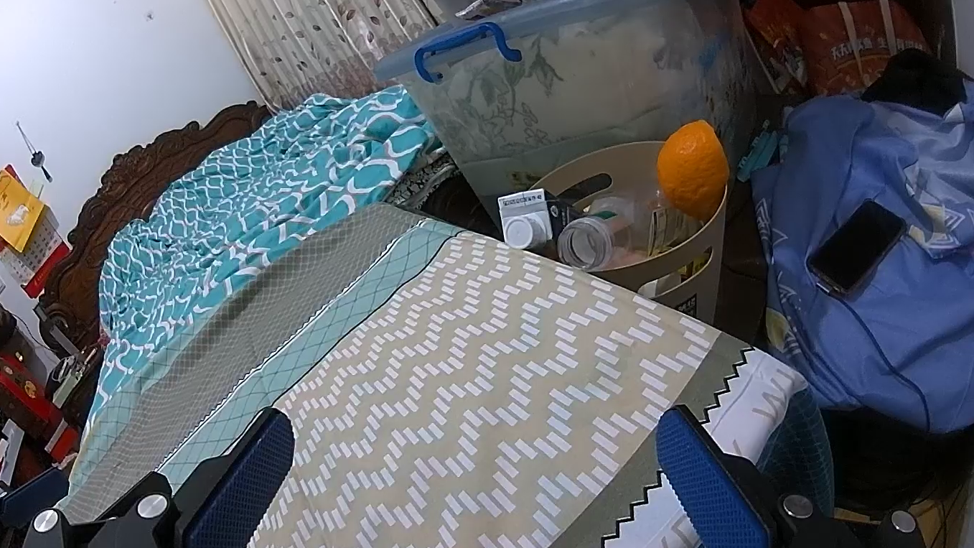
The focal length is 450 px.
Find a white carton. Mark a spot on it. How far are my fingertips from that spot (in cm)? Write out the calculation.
Where the fingertips would meet: at (479, 416), depth ≈ 12.9 cm
White carton: at (522, 215), depth ≈ 37.4 cm
Forward = object depth − fingertip depth = 37.4 − 12.9 = 24.5 cm
Right of the fingertips ≈ 3.9 cm
Down from the fingertips ≈ -10.3 cm
Total distance = √(forward² + right² + down²) = √(24.5² + 3.9² + (-10.3)²) = 26.9 cm
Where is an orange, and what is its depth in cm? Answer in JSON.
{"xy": [692, 169], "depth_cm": 33.2}
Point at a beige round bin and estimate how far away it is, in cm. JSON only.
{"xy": [703, 253], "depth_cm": 32.5}
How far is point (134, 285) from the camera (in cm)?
149.6
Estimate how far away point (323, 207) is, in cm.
79.9
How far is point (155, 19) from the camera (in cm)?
165.7
